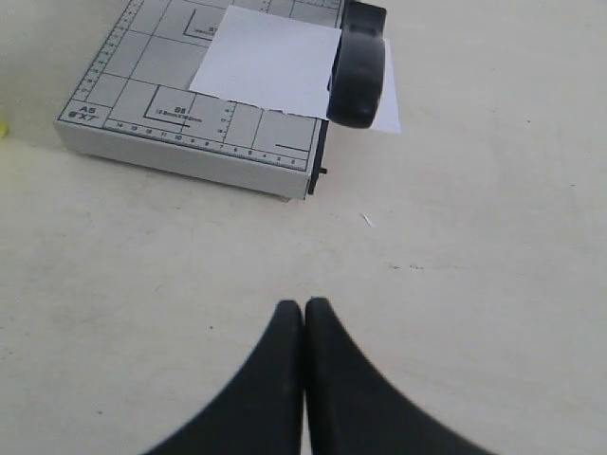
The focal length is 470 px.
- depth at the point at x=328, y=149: 38.5 centimetres
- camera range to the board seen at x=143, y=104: 33.6 centimetres
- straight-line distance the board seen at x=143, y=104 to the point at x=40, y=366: 18.1 centimetres
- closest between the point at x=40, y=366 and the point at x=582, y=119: the point at x=40, y=366
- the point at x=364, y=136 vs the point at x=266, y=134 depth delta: 6.3 centimetres
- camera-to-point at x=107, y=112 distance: 32.9 centimetres
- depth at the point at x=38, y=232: 31.5 centimetres
